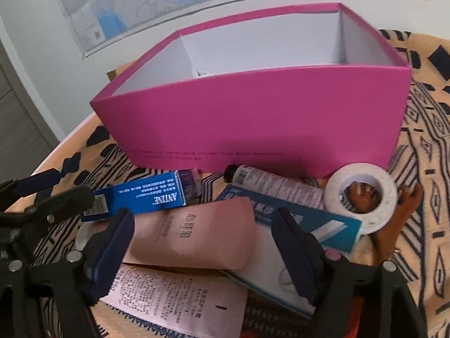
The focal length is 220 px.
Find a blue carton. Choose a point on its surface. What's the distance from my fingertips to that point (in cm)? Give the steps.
Where the fingertips would meet: at (203, 214), depth ≈ 12.9 cm
Blue carton: at (171, 189), depth ≈ 16.0 cm
Ahead = object depth − fingertip depth = 16.0 − 12.9 = 3.1 cm
Right of the fingertips ≈ -2.3 cm
Down from the fingertips ≈ -1.0 cm
Straight-line distance = √(ahead² + right² + down²) = √(3.1² + (-2.3)² + (-1.0)²) = 4.0 cm
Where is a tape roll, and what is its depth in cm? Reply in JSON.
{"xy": [374, 175], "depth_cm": 13.1}
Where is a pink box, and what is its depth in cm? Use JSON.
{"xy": [300, 89], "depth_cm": 12.6}
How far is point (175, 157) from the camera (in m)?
0.231
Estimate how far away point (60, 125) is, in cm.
120.8
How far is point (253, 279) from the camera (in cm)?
11.1
